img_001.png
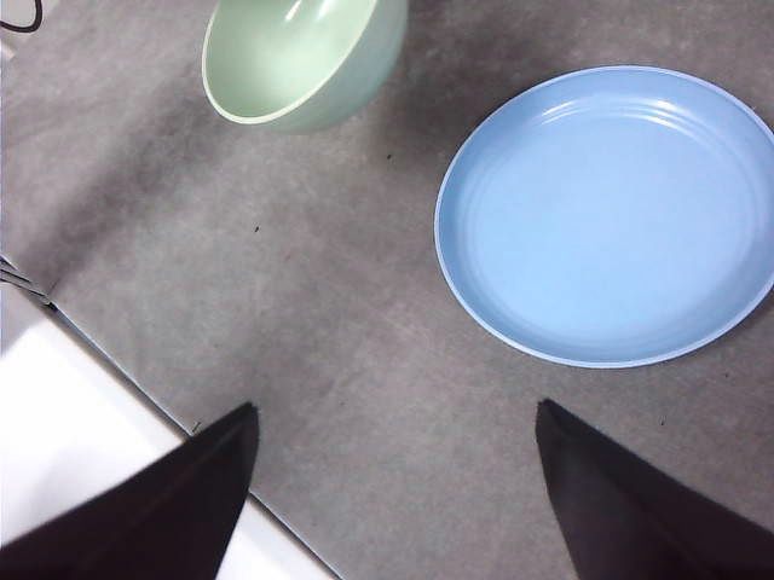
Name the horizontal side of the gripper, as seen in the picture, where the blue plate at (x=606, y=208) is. Right
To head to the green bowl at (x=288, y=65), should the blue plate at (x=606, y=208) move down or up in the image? Up
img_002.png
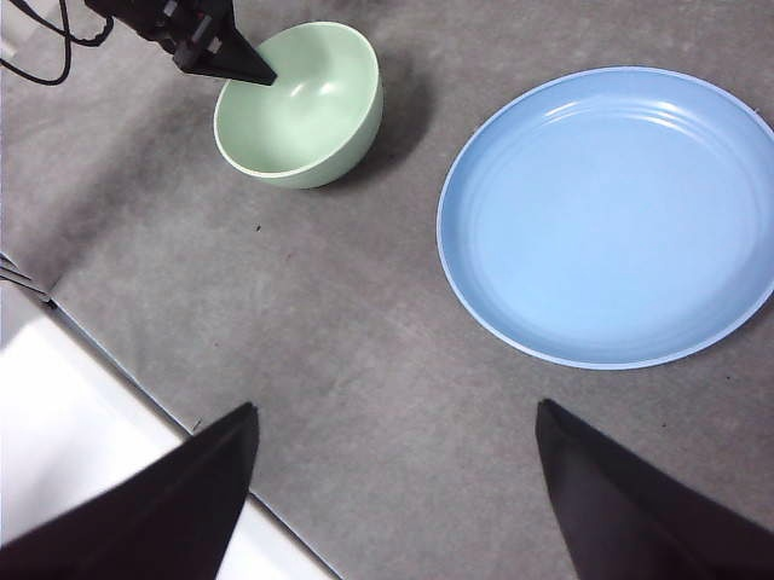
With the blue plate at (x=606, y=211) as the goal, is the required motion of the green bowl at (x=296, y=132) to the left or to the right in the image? Right
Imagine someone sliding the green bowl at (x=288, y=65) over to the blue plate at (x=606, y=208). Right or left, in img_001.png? Right
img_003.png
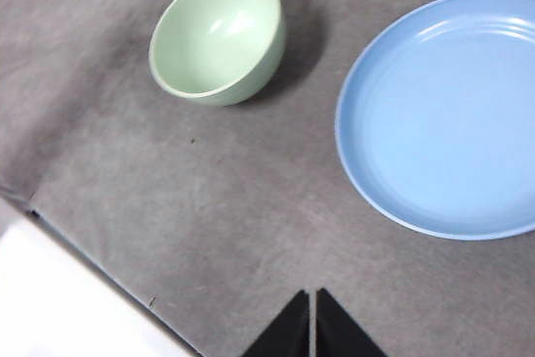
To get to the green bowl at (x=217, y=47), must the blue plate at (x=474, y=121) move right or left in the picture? Left
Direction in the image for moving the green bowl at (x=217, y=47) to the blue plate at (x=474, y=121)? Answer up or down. Down
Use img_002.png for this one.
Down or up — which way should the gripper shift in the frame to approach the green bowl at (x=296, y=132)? Up
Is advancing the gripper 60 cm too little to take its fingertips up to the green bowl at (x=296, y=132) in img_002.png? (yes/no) No
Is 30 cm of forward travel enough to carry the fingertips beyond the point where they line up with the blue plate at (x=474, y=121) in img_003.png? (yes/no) Yes
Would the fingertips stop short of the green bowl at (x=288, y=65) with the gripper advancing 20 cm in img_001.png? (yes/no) Yes
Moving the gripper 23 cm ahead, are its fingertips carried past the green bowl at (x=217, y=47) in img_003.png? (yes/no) No
